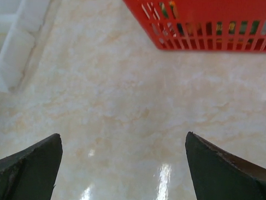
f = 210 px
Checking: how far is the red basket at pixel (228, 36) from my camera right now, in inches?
13.7 in.
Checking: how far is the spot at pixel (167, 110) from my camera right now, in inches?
16.1 in.
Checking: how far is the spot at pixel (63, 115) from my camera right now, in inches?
19.0 in.
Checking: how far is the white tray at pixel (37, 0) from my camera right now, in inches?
22.5 in.
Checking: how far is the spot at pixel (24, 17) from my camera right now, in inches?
21.2 in.
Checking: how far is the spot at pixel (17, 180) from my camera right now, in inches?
3.3 in.
